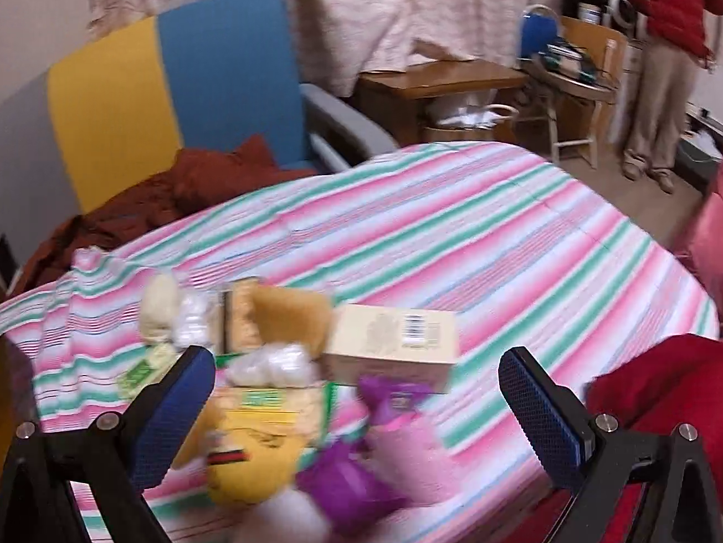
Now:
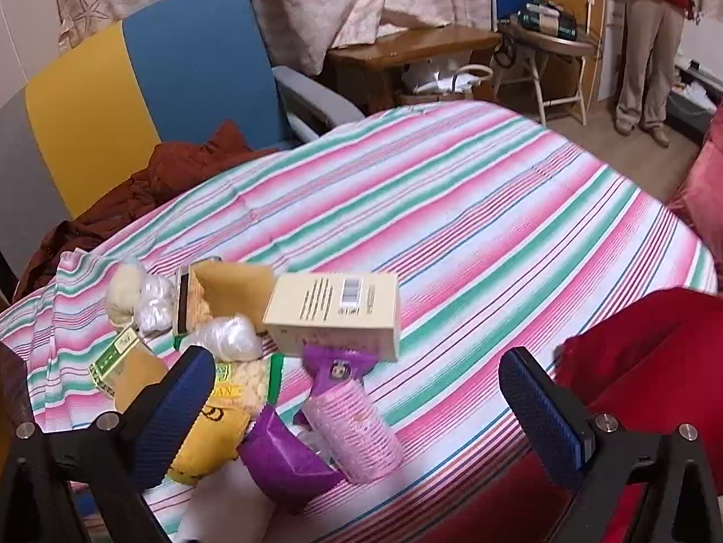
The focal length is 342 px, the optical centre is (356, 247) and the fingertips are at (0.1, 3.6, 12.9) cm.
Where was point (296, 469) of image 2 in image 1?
[361, 496]
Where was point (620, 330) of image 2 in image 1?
[641, 370]
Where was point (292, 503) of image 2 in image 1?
[350, 527]
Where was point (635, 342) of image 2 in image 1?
[653, 381]
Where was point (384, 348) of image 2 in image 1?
[438, 381]
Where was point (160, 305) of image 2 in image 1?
[200, 322]
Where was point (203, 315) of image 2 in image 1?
[249, 336]
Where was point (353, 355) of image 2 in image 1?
[411, 387]
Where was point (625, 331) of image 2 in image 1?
[644, 371]
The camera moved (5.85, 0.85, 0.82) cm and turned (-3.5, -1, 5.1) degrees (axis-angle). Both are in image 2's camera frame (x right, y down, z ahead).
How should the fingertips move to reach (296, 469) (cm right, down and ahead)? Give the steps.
In image 1: (361, 496)
Lens distortion: too large to triangulate
Depth by eye: about 16.9 cm
Right of the camera: about -3.6 cm
Down from the camera: about 13.1 cm
Offset = (right, down, depth) - fingertips = (-3.6, 13.1, 16.9) - (0.1, 3.6, 12.9) = (-3.7, 9.5, 4.0) cm
Would the fingertips close on that exact spot? no
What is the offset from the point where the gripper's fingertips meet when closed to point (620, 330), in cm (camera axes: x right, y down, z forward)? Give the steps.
In image 1: (641, 370)
Lens distortion: too large to triangulate
Depth by eye: about 20.3 cm
Right of the camera: about 20.8 cm
Down from the camera: about 6.5 cm
Offset = (right, down, depth) - fingertips = (20.8, 6.5, 20.3) - (0.1, 3.6, 12.9) = (20.7, 2.9, 7.4) cm
Would the fingertips close on that exact spot? no
